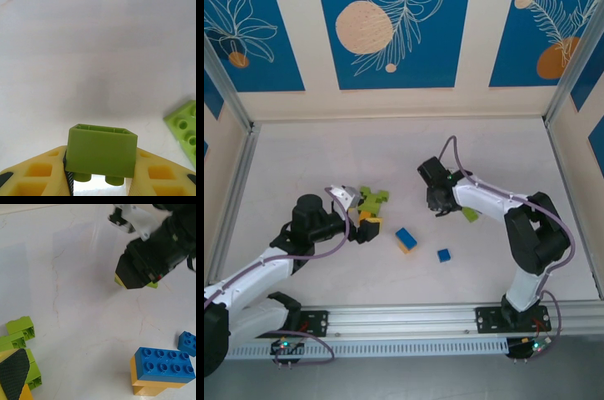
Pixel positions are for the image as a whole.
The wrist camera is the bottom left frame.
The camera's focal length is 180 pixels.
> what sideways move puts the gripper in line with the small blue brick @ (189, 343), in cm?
13.4 centimetres right
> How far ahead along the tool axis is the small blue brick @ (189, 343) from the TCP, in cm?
16.7 centimetres
